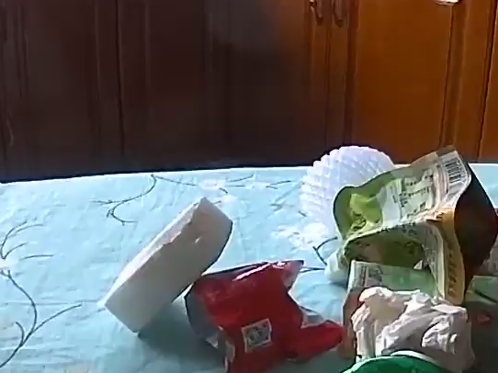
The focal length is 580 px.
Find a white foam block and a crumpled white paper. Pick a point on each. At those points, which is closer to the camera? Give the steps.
White foam block: at (169, 277), depth ≈ 33.1 cm
Crumpled white paper: at (413, 328), depth ≈ 27.3 cm
Compare the depths: 27.3 < 33.1
Answer: crumpled white paper
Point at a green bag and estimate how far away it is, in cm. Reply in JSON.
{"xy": [408, 213], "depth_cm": 33.4}
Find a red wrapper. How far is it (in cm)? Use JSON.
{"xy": [251, 320], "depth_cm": 31.5}
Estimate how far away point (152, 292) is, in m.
0.334
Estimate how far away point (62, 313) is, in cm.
36.2
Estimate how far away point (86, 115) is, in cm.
153.1
